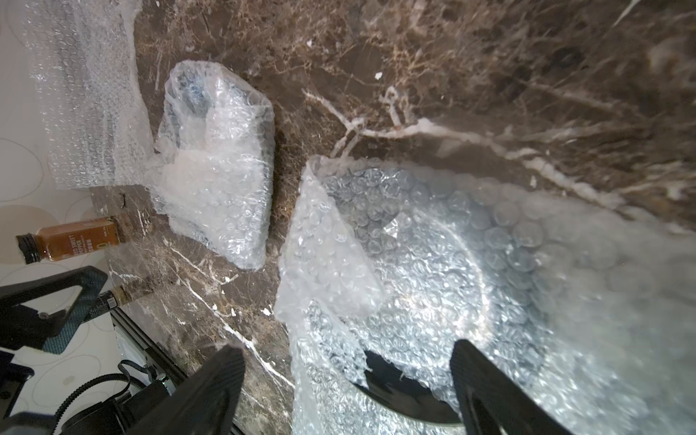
Projected onto the approach axis, the distance from the fingertips to the plate seen at (399, 392) comes to 3 centimeters.
To line the gripper up with the plate seen at (399, 392), it needs to move 3 centimeters right.
In the eye-in-hand camera, the up/down gap between the gripper's aim and the plate seen at (399, 392) is 8 centimeters down.
